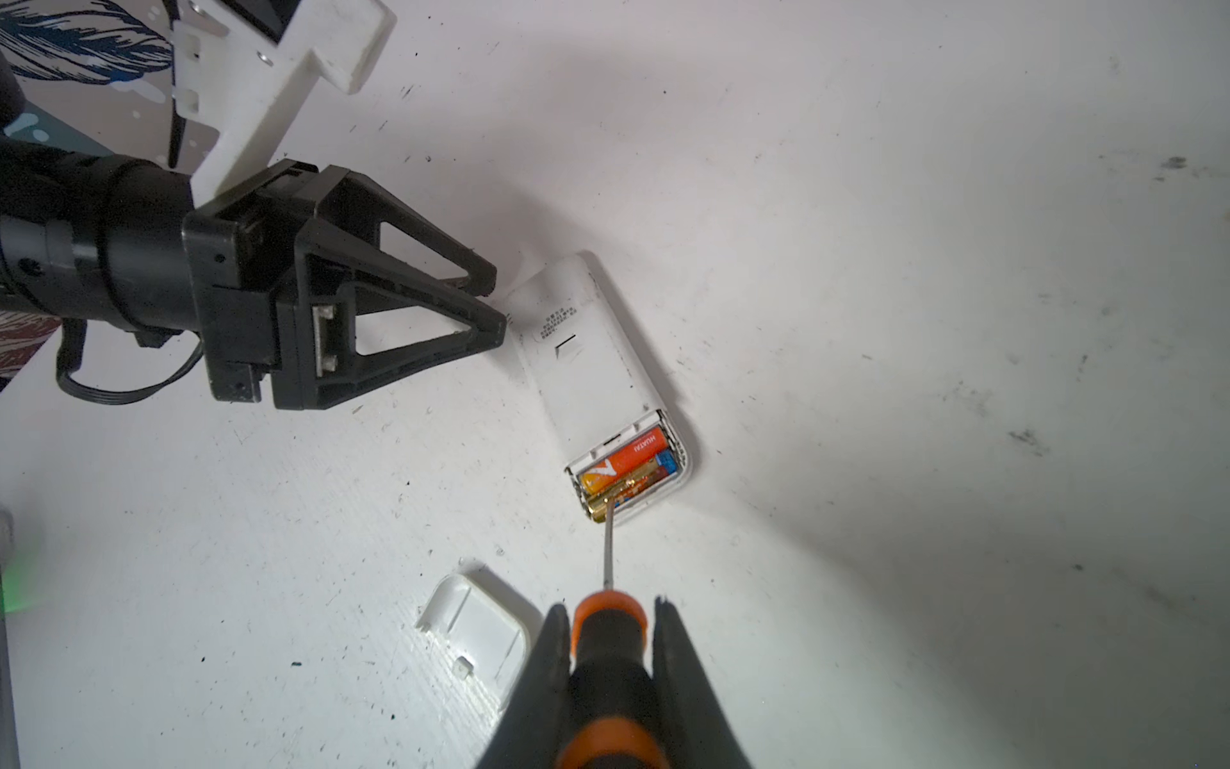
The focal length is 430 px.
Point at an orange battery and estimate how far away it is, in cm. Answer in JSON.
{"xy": [638, 452], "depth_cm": 18.6}
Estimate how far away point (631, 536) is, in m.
0.190
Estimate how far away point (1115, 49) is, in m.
0.194
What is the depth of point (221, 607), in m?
0.251
